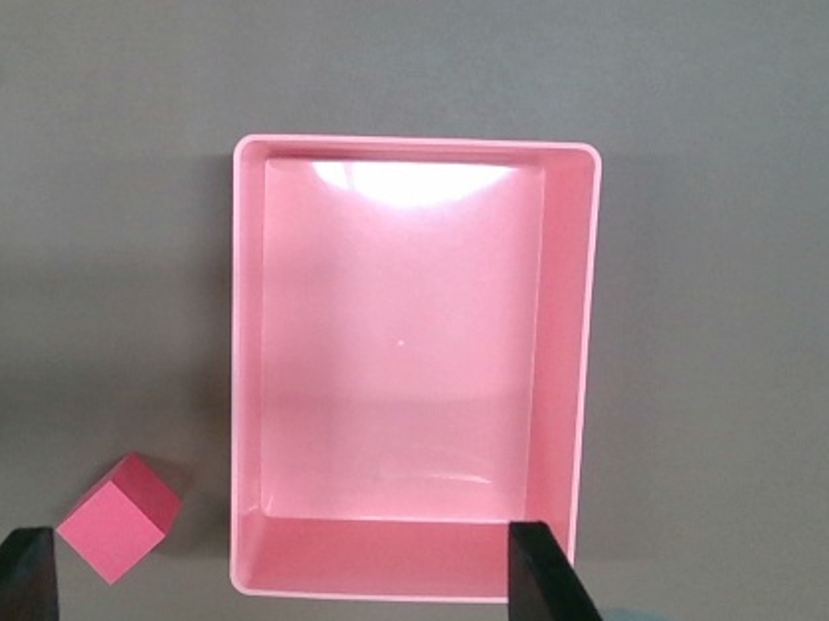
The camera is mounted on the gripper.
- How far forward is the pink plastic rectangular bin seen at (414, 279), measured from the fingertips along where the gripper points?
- about 44.2 cm
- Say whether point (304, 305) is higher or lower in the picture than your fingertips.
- higher
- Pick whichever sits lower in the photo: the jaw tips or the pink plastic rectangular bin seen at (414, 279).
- the jaw tips
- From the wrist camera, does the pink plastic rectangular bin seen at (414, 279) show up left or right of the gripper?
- right
